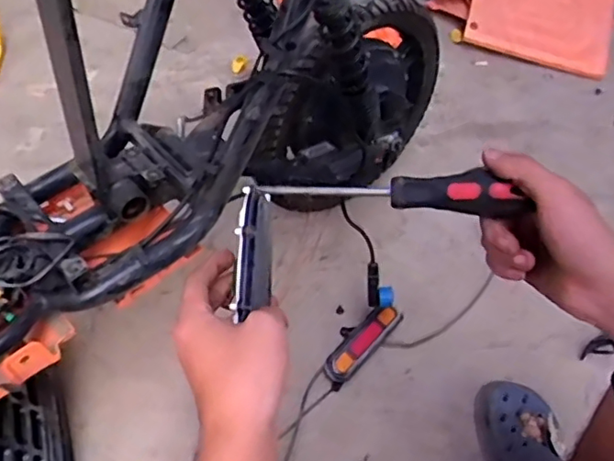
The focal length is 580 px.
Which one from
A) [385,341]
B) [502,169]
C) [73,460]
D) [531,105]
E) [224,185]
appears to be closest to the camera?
[502,169]

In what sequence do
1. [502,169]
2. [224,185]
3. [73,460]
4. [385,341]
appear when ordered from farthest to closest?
[385,341] > [73,460] > [224,185] > [502,169]

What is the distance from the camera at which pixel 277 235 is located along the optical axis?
102.0 centimetres

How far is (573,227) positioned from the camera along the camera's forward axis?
0.38 meters

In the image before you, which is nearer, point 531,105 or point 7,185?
point 7,185

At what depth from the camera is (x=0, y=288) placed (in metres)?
0.62

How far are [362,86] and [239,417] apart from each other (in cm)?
51.6

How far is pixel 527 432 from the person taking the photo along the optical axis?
31.38 inches

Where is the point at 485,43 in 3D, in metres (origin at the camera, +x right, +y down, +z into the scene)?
(0.473, -0.494, 1.523)

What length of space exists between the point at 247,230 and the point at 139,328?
61.3 centimetres

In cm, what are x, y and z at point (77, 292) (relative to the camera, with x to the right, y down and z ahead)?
(-25.1, 6.8, 65.6)

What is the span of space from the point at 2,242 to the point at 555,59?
1.37 meters

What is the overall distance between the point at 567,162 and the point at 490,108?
0.708 feet

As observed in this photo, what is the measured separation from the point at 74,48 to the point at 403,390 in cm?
65.2

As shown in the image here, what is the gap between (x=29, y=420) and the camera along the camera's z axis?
71.4 cm

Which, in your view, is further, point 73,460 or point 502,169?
point 73,460

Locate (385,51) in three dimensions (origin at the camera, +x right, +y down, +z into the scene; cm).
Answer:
(12.5, -28.6, 93.1)

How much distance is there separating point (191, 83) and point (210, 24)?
0.19 metres

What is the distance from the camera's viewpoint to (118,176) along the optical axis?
706 mm

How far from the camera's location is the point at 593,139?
1303 millimetres

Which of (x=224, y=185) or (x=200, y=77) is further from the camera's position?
(x=200, y=77)

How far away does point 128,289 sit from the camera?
689 mm

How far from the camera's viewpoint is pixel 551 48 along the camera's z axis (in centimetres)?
150.7
